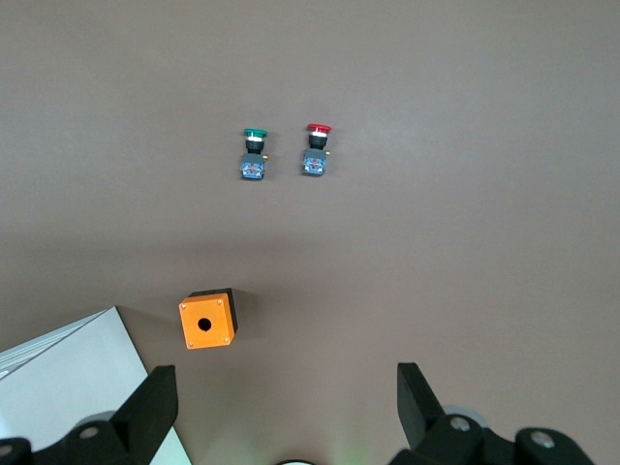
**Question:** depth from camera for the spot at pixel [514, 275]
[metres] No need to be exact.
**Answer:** I'd estimate 0.64 metres.

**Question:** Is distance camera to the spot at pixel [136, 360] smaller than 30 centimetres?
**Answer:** No

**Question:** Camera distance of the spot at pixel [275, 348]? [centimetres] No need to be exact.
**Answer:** Roughly 67 centimetres from the viewpoint.

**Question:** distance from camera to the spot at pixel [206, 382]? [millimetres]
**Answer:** The camera is 683 millimetres from the spot at pixel [206, 382].

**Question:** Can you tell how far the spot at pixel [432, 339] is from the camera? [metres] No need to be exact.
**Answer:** That's 0.66 metres.

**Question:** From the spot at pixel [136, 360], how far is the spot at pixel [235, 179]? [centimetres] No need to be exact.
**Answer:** Estimated: 37 centimetres.

